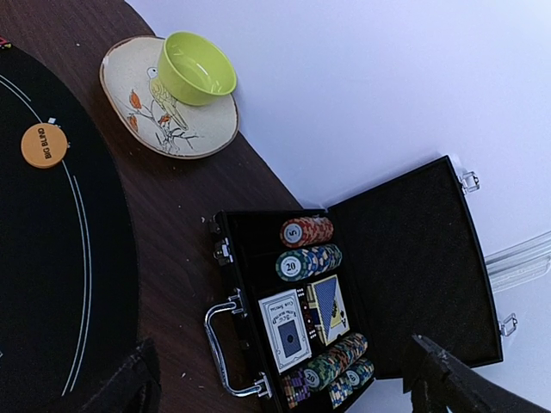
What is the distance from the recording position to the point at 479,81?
278mm

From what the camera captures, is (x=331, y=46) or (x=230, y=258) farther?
(x=331, y=46)

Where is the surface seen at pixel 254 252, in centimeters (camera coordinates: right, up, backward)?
(-3.0, -5.7, -33.9)

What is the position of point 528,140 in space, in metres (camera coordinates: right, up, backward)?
(0.335, 0.086, -0.288)

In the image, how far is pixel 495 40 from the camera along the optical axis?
240mm

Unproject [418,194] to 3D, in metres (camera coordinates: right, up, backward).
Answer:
(0.192, 0.013, -0.374)

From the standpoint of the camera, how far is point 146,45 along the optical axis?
1.064 ft

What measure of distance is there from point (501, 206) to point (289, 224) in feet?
1.080

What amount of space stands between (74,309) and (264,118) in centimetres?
34.7

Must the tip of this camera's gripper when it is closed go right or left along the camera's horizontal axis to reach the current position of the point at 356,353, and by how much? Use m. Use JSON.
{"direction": "right", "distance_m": 0.107}

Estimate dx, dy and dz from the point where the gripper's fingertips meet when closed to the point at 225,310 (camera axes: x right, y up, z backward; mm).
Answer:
(-57, -53, -187)

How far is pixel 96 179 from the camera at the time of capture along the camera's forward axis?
0.246 m

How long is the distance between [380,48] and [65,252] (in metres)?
0.398

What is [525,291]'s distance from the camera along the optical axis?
33.9 cm

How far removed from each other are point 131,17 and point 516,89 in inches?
21.80

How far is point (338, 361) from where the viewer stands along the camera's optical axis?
334 millimetres

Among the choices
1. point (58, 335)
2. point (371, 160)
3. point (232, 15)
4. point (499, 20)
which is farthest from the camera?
point (371, 160)

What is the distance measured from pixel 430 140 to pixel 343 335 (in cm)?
30.2

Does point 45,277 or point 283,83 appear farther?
point 283,83

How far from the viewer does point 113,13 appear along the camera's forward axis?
32.5 cm

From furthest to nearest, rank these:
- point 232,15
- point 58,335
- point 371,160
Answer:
1. point 371,160
2. point 232,15
3. point 58,335

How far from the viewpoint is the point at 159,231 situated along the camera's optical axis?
28.3 cm

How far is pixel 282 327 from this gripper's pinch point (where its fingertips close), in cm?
23.9

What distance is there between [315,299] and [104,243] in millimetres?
268

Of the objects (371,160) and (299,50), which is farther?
(371,160)

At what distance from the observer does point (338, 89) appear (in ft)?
1.177

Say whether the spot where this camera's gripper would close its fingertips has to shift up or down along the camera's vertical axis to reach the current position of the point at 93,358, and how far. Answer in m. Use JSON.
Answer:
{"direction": "down", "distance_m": 0.074}
